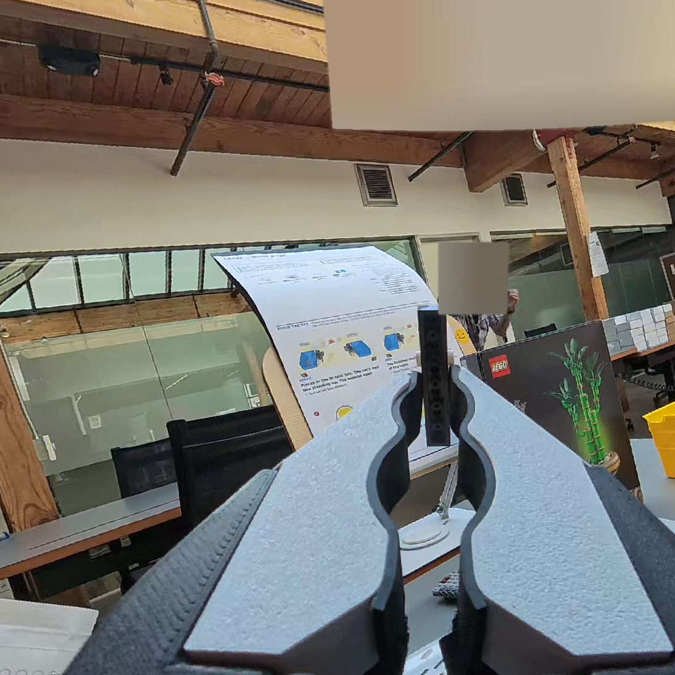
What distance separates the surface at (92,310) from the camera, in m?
4.520 m.
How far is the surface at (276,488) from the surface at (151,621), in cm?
2.9 cm.
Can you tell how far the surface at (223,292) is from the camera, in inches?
194.2 in.
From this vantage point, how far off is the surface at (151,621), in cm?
7.0 cm.
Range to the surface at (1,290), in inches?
166.3 in.
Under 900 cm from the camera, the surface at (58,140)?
Yes.
